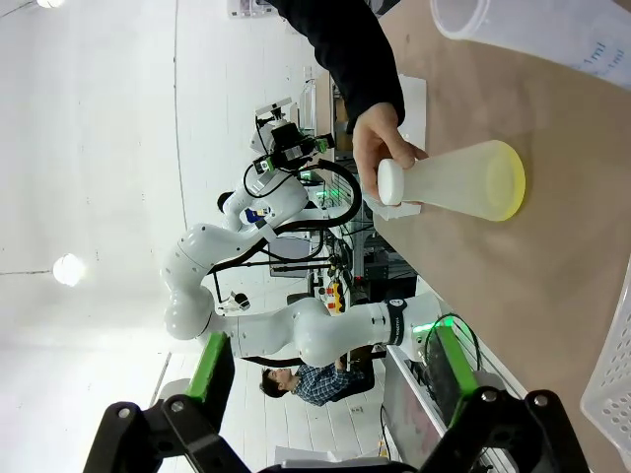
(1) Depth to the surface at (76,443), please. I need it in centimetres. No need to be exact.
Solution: ~221 centimetres
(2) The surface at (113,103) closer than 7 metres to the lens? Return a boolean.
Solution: true
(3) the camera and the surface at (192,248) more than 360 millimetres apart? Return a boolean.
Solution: true
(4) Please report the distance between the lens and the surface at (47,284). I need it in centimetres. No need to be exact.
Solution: ~441 centimetres
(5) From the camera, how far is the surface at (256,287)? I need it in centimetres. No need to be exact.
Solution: ~439 centimetres
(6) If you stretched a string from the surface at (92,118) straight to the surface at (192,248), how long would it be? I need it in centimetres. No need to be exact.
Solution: ~456 centimetres
